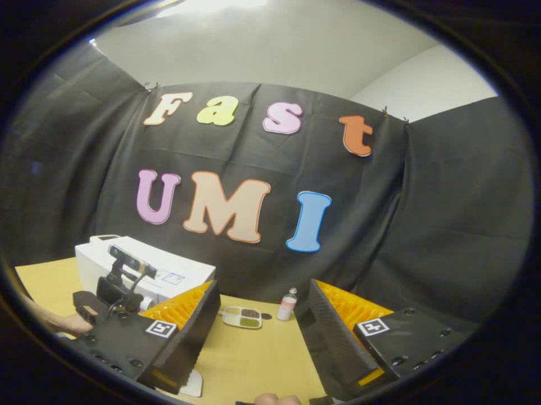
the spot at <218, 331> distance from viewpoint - 47.3 cm
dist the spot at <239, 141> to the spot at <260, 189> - 29.8 cm
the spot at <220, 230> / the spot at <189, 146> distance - 51.6 cm
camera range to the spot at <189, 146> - 83.1 cm
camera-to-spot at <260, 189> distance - 82.0 cm
